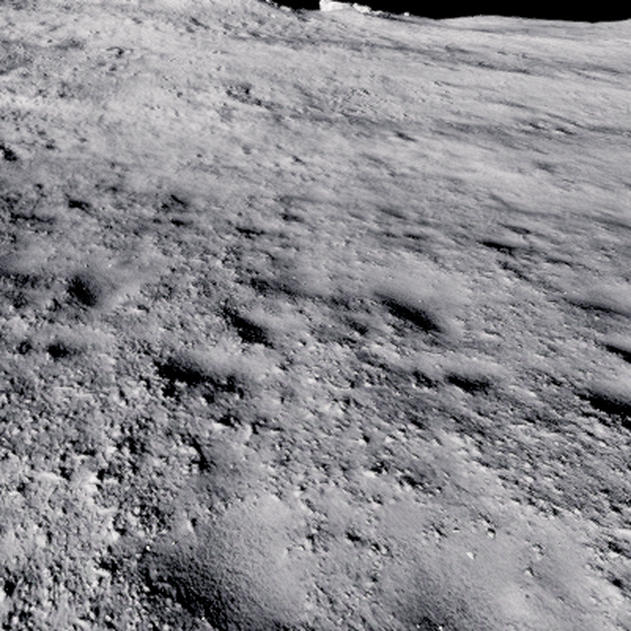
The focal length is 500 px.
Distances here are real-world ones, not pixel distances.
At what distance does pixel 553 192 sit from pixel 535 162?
8.44 ft

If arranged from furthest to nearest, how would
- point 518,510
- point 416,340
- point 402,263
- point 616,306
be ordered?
point 402,263, point 616,306, point 416,340, point 518,510

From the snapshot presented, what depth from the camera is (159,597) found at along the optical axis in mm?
3074

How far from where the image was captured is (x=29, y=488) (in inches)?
144

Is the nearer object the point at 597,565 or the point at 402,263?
the point at 597,565

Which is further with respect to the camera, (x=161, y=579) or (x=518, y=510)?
(x=518, y=510)

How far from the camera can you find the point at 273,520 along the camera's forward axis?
11.7ft

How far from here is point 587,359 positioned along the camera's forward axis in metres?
5.51

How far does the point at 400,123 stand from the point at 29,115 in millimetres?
12746

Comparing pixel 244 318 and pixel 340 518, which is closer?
pixel 340 518

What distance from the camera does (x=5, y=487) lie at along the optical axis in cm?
365

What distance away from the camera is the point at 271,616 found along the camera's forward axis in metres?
3.03

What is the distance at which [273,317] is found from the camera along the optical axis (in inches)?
236

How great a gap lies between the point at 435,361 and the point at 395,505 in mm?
1970

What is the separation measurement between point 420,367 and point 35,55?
2854 centimetres

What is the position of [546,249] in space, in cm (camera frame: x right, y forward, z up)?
(375, 837, 111)

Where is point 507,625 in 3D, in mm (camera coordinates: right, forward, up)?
(1087, 3070, -1760)

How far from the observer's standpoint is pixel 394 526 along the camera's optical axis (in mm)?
3590

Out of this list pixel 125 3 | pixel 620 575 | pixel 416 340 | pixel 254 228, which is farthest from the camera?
pixel 125 3

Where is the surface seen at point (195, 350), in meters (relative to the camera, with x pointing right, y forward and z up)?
(-1.28, 5.31, -0.35)

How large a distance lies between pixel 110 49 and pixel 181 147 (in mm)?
17965

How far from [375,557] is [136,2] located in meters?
51.1

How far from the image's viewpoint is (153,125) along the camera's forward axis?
15.8m
